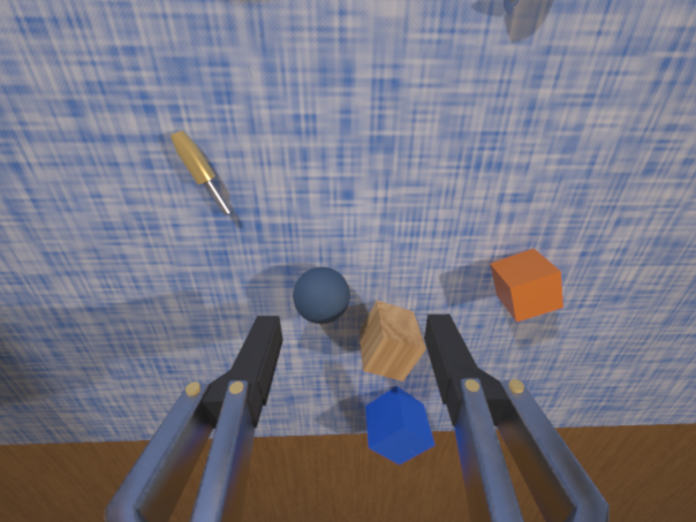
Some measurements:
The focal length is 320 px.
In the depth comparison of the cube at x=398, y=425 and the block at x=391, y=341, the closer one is the block.
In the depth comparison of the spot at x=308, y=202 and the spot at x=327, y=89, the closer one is the spot at x=327, y=89.
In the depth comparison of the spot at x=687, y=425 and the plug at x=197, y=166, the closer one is the plug at x=197, y=166.
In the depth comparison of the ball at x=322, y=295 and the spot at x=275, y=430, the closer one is the ball at x=322, y=295.
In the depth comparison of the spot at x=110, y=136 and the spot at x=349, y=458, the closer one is the spot at x=110, y=136.
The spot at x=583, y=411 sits 0.254 m from the camera.
